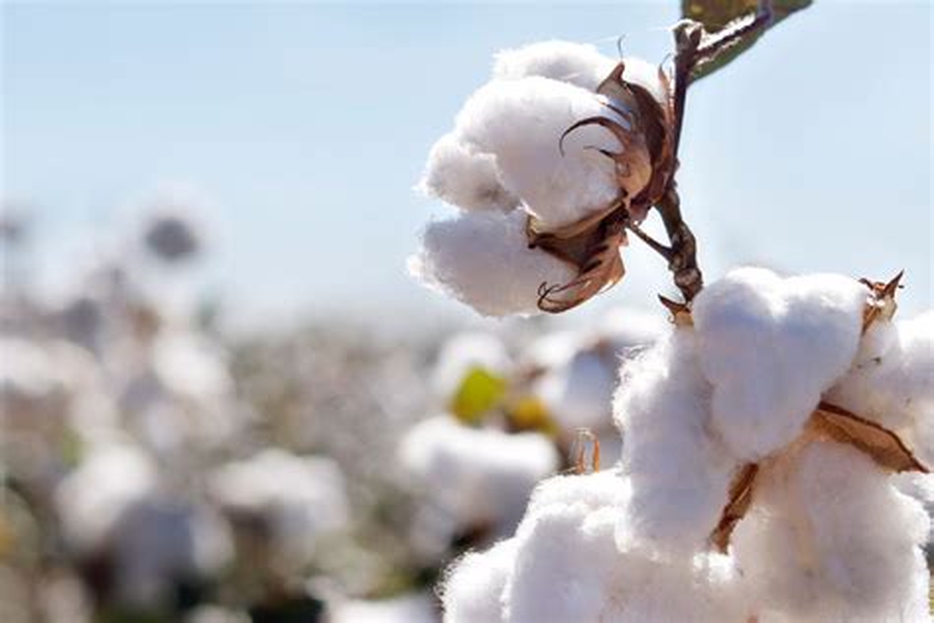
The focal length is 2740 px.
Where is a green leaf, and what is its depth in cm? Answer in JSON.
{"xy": [477, 395], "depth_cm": 147.7}
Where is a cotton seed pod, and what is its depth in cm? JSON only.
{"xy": [548, 178], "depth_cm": 59.0}
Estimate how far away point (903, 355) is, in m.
0.59
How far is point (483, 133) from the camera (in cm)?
59.4
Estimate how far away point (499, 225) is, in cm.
60.9
